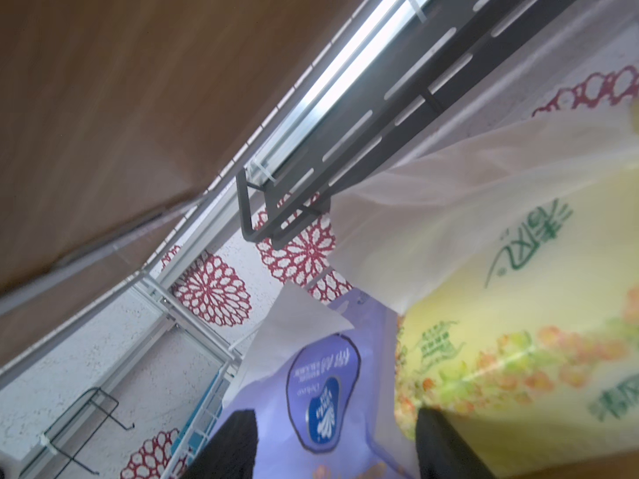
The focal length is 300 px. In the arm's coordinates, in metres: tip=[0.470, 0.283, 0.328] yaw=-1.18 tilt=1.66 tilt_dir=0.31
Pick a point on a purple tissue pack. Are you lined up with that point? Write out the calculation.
Purple tissue pack: pixel (322, 379)
Going straight down, the gripper lands at: (391, 477)
Gap right in the picture ≈ -0.017 m
Gap up in the picture ≈ 0.043 m
Picture right, in the arm's axes = (cos(yaw), sin(yaw)) = (cos(-1.18), sin(-1.18)) = (0.381, -0.925)
Picture up, in the arm's axes = (-sin(yaw), cos(yaw)) = (0.925, 0.381)
Move = gap right × picture right + gap up × picture up = -0.017 × (0.381, -0.925) + 0.043 × (0.925, 0.381) = (0.033, 0.032) m
Goal = tip + move = (0.470, 0.283) + (0.033, 0.032) = (0.503, 0.315) m
Length of the move = √(0.033² + 0.032²) = 0.046 m
Lined up (within 0.02 m)? 0.046 ≥ 0.02, so no
